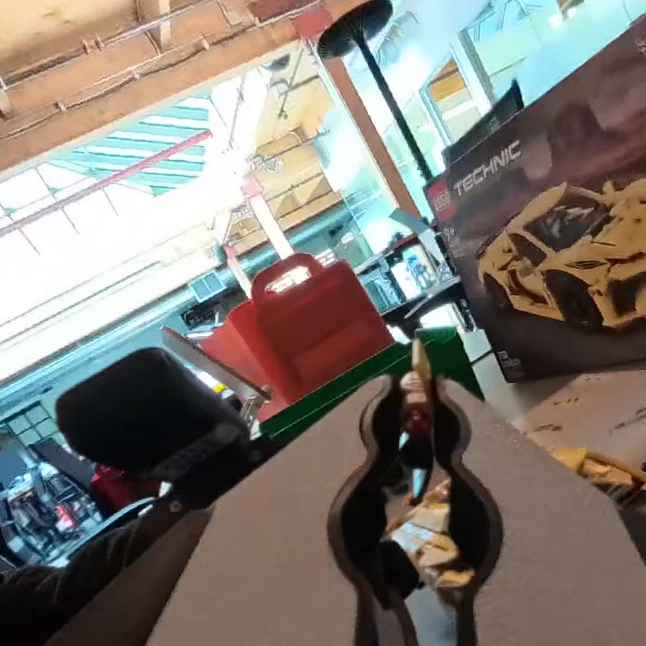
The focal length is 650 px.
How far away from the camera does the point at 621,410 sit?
0.501m

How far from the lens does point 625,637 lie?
0.213ft

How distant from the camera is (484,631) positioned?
68 mm

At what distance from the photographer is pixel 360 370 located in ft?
3.234

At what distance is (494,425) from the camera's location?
11.1 cm
